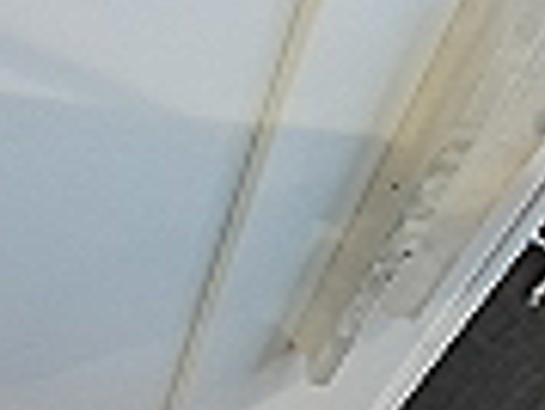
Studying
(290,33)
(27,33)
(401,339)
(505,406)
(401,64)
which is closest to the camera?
(27,33)

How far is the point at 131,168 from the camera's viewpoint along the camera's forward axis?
149 millimetres

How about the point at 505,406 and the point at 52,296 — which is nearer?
the point at 52,296

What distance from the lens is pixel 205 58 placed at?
0.14m

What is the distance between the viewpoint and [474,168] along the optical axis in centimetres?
24.9

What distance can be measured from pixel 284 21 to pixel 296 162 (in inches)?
2.12

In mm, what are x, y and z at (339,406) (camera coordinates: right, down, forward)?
(67, 201, 528)

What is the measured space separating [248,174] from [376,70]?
5.5cm

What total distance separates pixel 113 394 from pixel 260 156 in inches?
4.53

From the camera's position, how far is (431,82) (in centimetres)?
19.7

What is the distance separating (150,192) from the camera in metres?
0.16

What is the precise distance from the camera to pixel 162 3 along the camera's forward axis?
0.405ft

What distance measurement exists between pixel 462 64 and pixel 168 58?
10.4cm

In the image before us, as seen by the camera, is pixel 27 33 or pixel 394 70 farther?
pixel 394 70

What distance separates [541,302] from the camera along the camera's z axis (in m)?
1.89

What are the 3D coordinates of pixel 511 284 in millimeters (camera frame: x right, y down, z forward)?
(876, 290, 1927)

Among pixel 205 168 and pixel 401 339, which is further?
pixel 401 339

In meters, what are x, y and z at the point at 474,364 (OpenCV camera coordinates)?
(0.602, 0.474, 1.557)

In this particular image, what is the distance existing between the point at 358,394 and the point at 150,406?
1.150ft

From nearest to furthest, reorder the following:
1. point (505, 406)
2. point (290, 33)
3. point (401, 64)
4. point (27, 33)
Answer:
point (27, 33), point (290, 33), point (401, 64), point (505, 406)

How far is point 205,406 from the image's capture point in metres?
0.29

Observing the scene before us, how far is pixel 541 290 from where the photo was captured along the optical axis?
1.90 meters
